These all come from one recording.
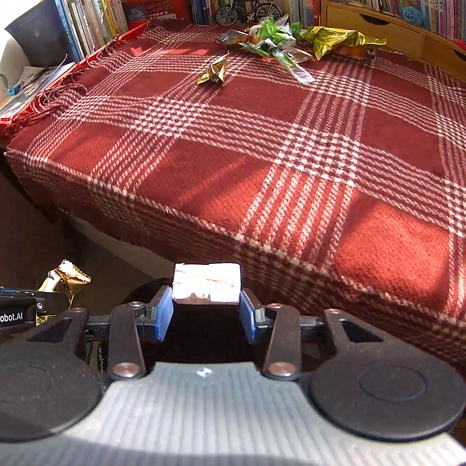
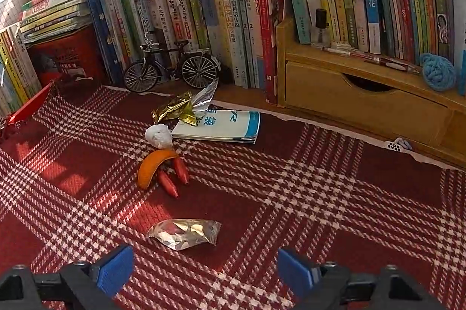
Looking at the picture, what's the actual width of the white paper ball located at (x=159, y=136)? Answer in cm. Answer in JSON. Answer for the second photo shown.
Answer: {"value_cm": 3.7}
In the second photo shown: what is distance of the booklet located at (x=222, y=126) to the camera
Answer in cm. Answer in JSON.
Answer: {"value_cm": 38.9}
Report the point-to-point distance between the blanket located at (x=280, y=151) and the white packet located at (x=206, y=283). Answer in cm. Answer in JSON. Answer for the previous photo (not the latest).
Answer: {"value_cm": 19.0}
